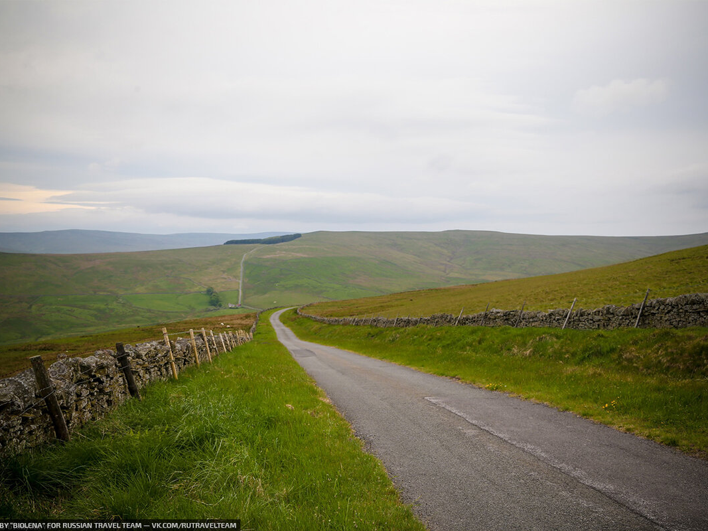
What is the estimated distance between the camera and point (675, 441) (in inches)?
304

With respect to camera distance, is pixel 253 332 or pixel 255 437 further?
pixel 253 332

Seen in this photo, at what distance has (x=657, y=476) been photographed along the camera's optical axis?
6373mm

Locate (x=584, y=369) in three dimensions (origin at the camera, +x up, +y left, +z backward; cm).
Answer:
(-392, -866, -1380)

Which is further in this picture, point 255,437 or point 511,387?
point 511,387

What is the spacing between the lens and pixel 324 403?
12.3 meters

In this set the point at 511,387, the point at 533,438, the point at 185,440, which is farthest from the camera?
the point at 511,387

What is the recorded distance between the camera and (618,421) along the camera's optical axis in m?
9.27

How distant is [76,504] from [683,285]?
120 feet

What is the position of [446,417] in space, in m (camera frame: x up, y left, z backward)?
(-4.31, -2.63, -10.51)

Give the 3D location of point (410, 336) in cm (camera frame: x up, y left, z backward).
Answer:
(-546, -432, -2843)

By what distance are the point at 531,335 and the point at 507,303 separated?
22.3 m

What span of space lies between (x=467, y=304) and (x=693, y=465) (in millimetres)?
39243

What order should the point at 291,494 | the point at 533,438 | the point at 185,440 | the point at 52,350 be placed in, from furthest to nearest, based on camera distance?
the point at 52,350
the point at 533,438
the point at 185,440
the point at 291,494

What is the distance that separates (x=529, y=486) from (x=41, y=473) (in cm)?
785

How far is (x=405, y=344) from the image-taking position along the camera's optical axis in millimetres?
27432

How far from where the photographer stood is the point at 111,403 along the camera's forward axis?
957 centimetres

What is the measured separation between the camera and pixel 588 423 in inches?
372

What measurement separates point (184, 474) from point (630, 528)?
6.61 meters

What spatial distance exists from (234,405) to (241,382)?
335 cm

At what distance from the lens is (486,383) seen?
14701 mm

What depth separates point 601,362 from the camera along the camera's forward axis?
14.1 m

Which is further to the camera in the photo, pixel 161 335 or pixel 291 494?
pixel 161 335
